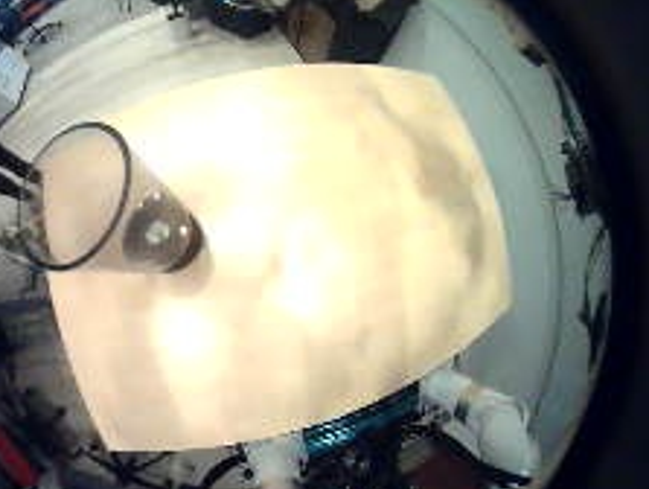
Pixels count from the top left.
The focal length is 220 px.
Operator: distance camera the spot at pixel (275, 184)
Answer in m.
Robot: 0.388 m, roughly.
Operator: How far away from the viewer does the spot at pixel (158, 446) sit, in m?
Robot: I'd estimate 0.239 m.
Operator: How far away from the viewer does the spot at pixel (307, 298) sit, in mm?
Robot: I'd estimate 385 mm.
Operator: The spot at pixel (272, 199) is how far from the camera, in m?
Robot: Estimated at 0.383 m.
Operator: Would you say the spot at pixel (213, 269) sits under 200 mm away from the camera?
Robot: No
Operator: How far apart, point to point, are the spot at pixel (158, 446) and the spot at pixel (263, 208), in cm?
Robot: Looks like 54.4 cm.
